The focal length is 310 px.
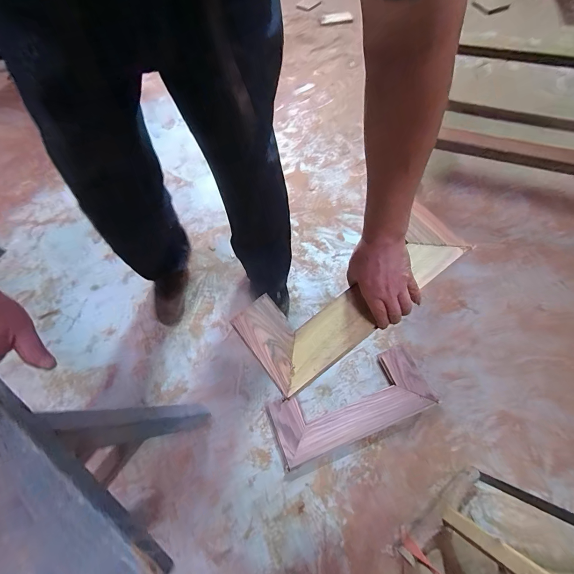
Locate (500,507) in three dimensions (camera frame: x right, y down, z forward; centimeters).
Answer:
(48.0, 49.6, 69.3)

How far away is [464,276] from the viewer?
95.8 centimetres

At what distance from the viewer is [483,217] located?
108.0 centimetres

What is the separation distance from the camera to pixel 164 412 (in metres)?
0.607

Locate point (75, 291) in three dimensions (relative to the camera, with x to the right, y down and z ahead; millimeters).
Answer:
(-686, 16, 1001)

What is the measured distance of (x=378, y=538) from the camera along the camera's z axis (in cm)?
66.2

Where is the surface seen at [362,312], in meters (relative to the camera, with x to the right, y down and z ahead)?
(0.121, 0.042, 0.495)

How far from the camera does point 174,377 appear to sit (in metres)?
0.847

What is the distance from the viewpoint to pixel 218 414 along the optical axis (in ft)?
2.617

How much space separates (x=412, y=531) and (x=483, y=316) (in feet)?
1.898

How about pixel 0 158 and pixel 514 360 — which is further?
pixel 0 158

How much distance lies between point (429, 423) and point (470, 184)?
0.875 meters

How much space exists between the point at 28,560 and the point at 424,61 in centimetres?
55.8

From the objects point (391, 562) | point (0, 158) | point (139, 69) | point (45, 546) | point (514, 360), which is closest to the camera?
point (45, 546)

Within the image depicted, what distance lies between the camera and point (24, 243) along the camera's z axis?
108.2cm

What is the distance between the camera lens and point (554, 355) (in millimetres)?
852

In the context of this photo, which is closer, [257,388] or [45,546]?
[45,546]

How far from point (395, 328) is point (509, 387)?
12.55 inches

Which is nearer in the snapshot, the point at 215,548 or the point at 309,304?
the point at 215,548

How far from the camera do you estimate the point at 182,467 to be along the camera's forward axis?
0.743 meters

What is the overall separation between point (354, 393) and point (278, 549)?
0.372 metres

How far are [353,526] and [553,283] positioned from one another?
0.889 m

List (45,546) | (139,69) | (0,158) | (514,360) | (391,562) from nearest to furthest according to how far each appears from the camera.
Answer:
(45,546) < (139,69) < (391,562) < (514,360) < (0,158)
